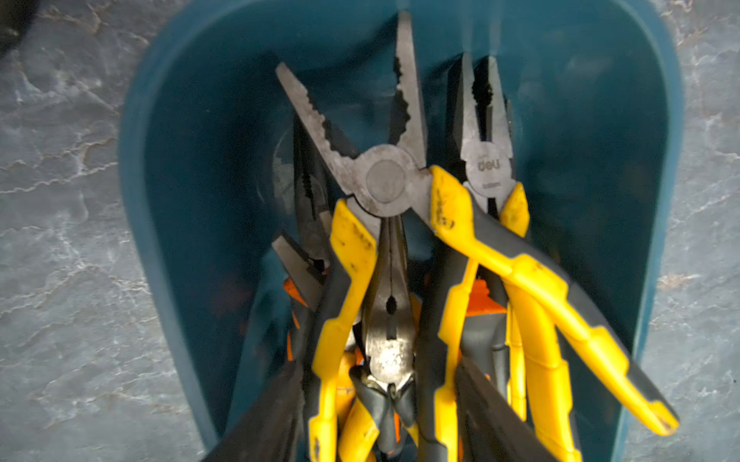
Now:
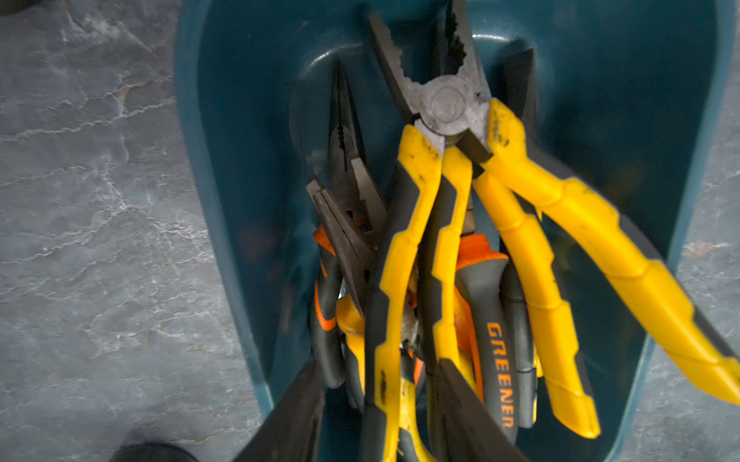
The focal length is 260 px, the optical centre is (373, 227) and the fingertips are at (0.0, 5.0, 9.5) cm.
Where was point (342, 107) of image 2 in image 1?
[307, 156]
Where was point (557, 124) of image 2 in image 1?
[529, 172]
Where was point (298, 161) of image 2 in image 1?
[270, 212]
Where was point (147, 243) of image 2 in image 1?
[108, 303]
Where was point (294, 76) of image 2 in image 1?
[266, 130]
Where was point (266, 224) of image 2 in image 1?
[234, 279]
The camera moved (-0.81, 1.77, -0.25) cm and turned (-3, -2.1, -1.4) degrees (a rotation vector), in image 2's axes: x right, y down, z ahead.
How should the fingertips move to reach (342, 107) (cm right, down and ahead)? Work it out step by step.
In image 1: (307, 156)
Lens distortion: small, but non-square pixels can throw off triangulation
Estimated depth ≈ 11.2 cm
Right of the camera ≈ -1.3 cm
Down from the camera ≈ -4.8 cm
Offset = (right, down, depth) − fingertips = (-1.3, -4.8, 11.2) − (0.0, 5.0, 9.5) = (-1.3, -9.8, 1.7) cm
Between the fingers? no
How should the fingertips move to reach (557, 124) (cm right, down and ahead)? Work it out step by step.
In image 1: (529, 172)
Lens distortion: small, but non-square pixels can throw off triangulation
Estimated depth ≈ 13.5 cm
Right of the camera ≈ 9.5 cm
Down from the camera ≈ -5.0 cm
Offset = (right, down, depth) − fingertips = (9.5, -5.0, 13.5) − (0.0, 5.0, 9.5) = (9.5, -10.0, 4.0) cm
Between the fingers? no
